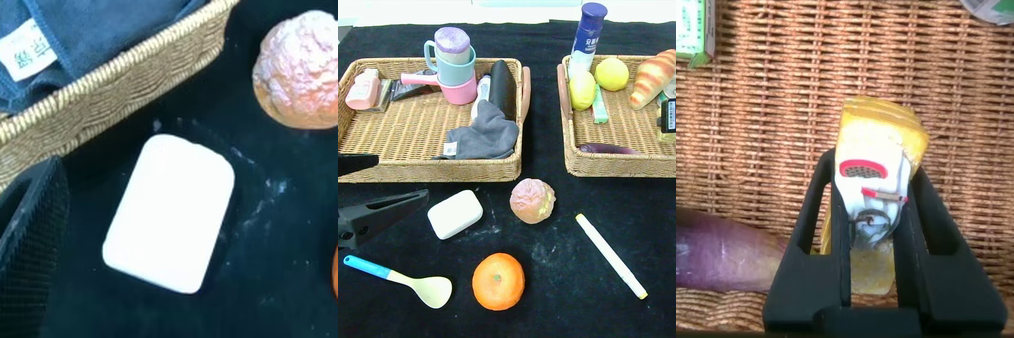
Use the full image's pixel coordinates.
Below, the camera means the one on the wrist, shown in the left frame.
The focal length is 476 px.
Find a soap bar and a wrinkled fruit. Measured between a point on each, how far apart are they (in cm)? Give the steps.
Soap bar: pixel (169, 212), depth ≈ 27.3 cm
Wrinkled fruit: pixel (310, 69), depth ≈ 28.4 cm
Offset in the image plane ≈ 11.9 cm
Depth offset = 28.4 − 27.3 = 1.1 cm
Distance = √(offset in the image plane² + depth offset²) = √(11.9² + 1.1²) = 12.0 cm
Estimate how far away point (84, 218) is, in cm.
28.6
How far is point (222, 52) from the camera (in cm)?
33.7
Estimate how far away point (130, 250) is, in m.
0.263
